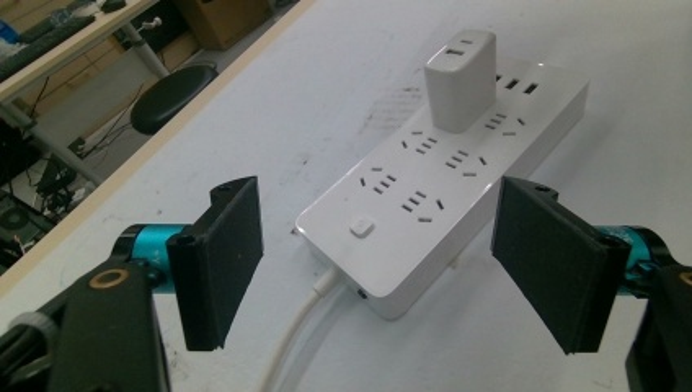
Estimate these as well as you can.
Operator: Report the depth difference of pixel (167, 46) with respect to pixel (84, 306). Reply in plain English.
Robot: It's 2.438 m farther away.
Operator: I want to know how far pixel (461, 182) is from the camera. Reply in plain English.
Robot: Looks like 0.215 m.
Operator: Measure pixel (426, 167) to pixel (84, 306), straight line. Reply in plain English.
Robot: Around 0.200 m.
